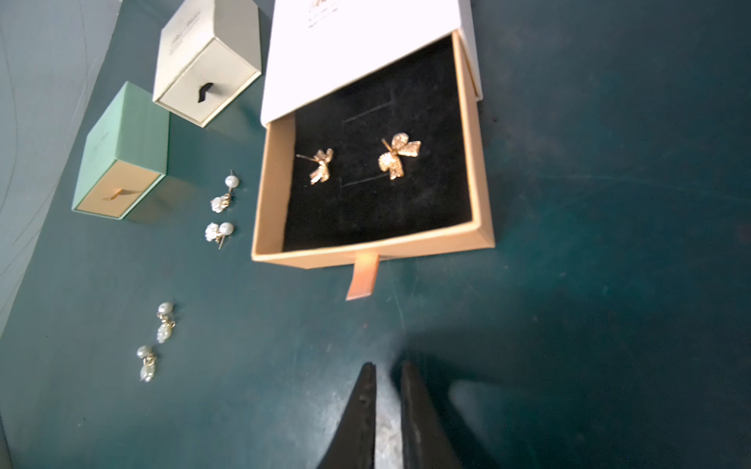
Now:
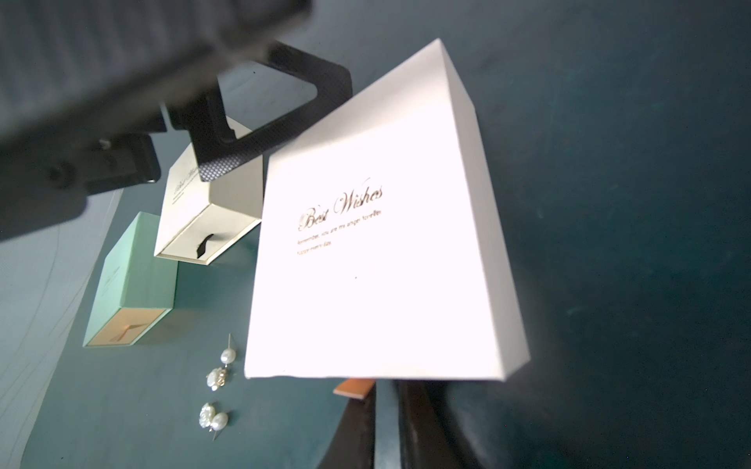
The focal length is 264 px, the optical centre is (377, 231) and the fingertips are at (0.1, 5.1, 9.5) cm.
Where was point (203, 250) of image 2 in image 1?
[203, 96]
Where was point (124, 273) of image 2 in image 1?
[116, 132]
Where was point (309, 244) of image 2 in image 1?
[319, 17]
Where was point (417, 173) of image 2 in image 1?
out of view
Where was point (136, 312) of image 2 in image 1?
[130, 170]
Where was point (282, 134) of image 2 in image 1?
out of view
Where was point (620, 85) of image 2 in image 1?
out of view
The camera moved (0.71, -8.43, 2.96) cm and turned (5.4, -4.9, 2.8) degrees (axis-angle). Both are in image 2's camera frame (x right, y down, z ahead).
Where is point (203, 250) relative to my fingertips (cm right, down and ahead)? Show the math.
Same point in image 1: (203, 96)
Lens distortion: small, but non-square pixels can throw off triangulation
Depth ≈ 19.4 cm
Right of the camera = (x − centre x) × depth ÷ focal length = (203 − 377) × 19.4 ÷ 264 = -12.8 cm
Down from the camera = (y − centre y) × depth ÷ focal length = (250 − 231) × 19.4 ÷ 264 = 1.4 cm
From the fingertips = (right, down, depth) − fingertips = (-12.8, 1.4, 19.4) − (0.1, 5.1, 9.5) = (-12.9, -3.7, 9.9) cm
Would the fingertips close on that exact spot? no
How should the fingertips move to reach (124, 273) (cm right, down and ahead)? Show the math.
Same point in image 1: (116, 132)
Lens distortion: small, but non-square pixels can throw off triangulation
Depth ≈ 23.3 cm
Right of the camera ≈ -22.5 cm
Down from the camera ≈ 3.5 cm
From the fingertips = (right, down, depth) − fingertips = (-22.5, 3.5, 23.3) − (0.1, 5.1, 9.5) = (-22.6, -1.6, 13.8) cm
Would the fingertips close on that exact spot? no
